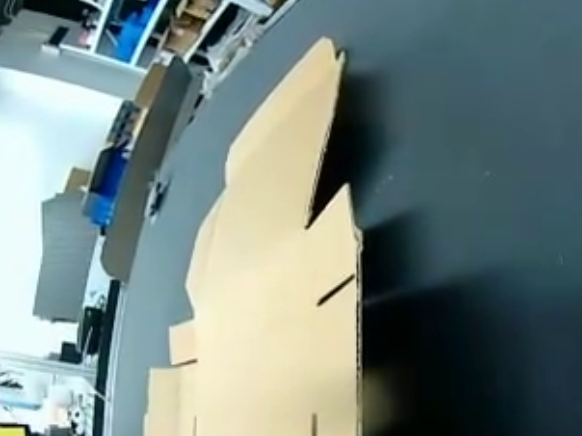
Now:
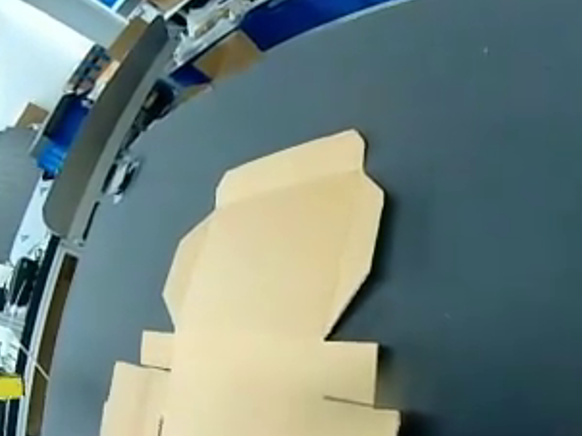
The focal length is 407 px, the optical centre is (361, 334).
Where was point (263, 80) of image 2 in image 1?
[260, 55]
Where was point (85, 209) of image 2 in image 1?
[138, 247]
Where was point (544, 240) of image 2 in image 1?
out of view
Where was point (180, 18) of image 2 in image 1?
[200, 58]
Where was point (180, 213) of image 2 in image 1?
[199, 204]
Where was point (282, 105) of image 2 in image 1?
[278, 65]
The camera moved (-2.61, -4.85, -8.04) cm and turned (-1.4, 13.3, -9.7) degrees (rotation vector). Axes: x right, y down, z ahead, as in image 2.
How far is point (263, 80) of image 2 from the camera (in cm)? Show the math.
Match in image 1: (260, 55)
Lens distortion: too large to triangulate
Estimated depth ≈ 45.2 cm
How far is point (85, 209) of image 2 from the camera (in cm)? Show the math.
Match in image 1: (138, 247)
Lens distortion: too large to triangulate
Estimated depth ≈ 153.9 cm
